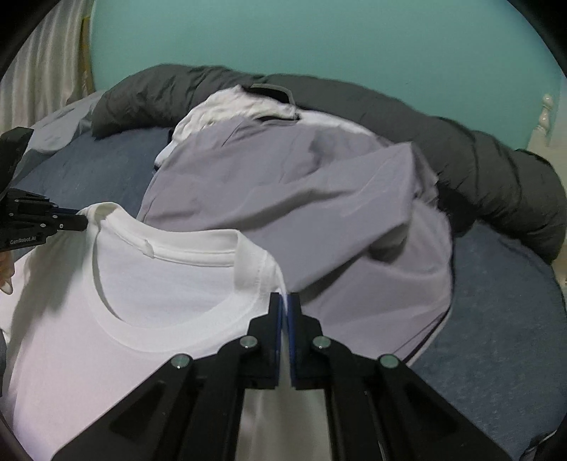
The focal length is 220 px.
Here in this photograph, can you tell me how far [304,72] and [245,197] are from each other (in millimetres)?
679

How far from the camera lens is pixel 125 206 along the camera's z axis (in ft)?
0.97

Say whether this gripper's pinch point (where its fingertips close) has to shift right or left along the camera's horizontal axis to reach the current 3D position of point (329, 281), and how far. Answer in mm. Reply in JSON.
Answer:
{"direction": "right", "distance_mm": 40}

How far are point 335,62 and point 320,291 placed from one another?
0.76 meters

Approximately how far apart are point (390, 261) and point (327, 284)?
2.38 inches

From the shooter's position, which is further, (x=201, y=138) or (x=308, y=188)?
(x=201, y=138)

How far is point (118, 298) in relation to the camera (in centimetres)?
14.4

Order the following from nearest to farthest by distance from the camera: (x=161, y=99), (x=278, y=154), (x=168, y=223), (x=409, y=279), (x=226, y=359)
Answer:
(x=226, y=359)
(x=409, y=279)
(x=168, y=223)
(x=278, y=154)
(x=161, y=99)

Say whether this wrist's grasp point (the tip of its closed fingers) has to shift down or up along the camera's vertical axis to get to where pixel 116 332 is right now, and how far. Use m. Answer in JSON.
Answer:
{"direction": "down", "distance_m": 0.032}

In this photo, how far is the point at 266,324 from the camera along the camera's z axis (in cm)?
9.1

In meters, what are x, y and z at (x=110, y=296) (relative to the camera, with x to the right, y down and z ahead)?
(-0.153, 0.047, 0.144)

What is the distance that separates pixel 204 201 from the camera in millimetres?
226

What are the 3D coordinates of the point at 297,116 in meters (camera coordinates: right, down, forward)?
(0.027, -0.232, 0.349)

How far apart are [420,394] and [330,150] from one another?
0.29 m

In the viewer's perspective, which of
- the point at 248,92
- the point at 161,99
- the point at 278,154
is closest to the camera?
the point at 278,154

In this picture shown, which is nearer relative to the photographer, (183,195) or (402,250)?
(402,250)

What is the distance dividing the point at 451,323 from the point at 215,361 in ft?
0.94

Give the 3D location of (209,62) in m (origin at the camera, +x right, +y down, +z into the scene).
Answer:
(-0.312, -0.771, 0.648)

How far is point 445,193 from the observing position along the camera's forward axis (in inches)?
13.40

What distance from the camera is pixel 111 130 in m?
0.53

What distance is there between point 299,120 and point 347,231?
25.7 centimetres

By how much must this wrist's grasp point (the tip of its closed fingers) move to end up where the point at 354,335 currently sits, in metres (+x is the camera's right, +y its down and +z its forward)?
(0.057, 0.038, 0.029)

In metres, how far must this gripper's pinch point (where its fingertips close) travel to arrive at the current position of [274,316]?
0.03

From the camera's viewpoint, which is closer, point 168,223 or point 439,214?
point 168,223

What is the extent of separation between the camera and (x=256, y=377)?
63 millimetres

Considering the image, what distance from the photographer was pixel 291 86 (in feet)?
1.54

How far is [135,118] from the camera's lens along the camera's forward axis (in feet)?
1.68
